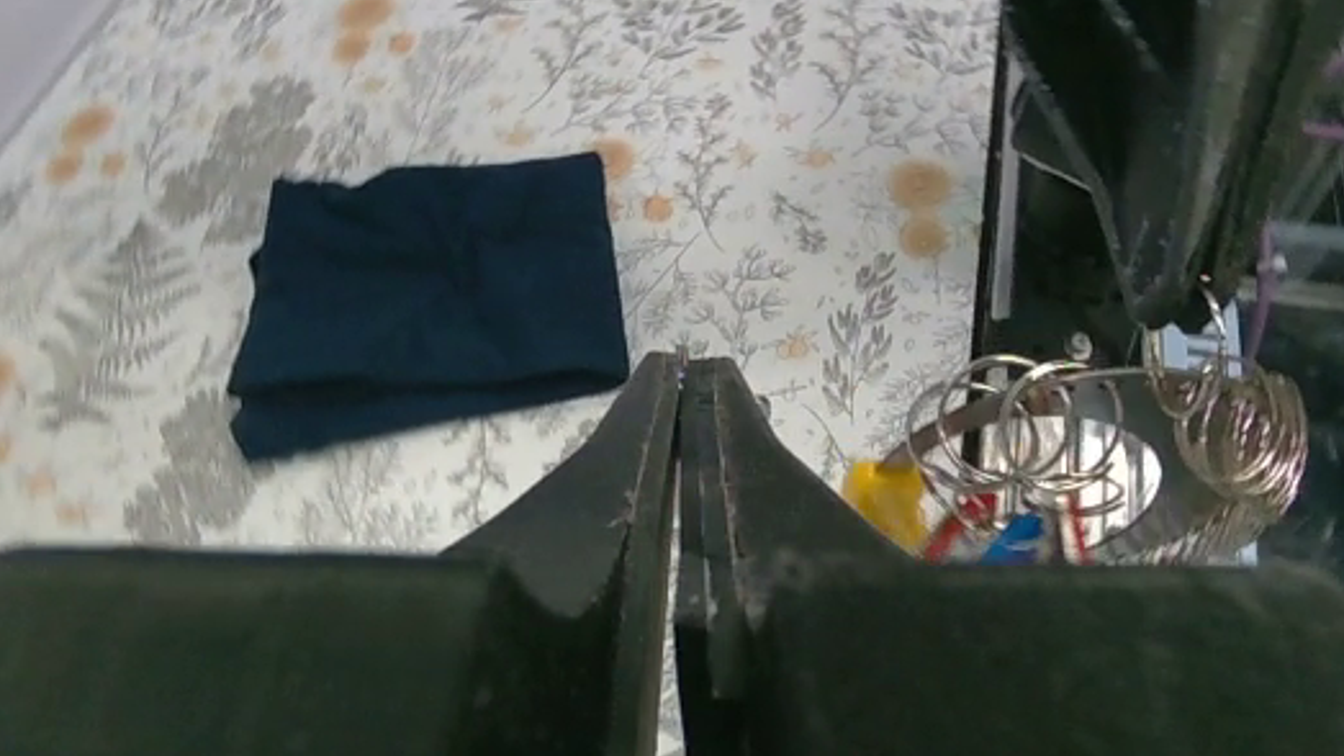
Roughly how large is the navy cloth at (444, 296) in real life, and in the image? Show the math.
Actual size ≈ 21.2 cm
Edges: (249, 322), (614, 275)
Size in pixels = sqrt((614 - 249)^2 + (322 - 275)^2) = 368 px
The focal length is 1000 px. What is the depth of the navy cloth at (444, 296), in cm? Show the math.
Depth = focal length * actual size / size in pixels = 1000 * 21.2 / 368 = 57.6 cm
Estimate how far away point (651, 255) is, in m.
0.61
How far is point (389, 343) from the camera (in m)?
0.56
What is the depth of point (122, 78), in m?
0.77
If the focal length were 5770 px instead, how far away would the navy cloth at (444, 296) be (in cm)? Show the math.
Depth = focal length * actual size / size in pixels = 5770 * 21.2 / 368 = 332.4 cm
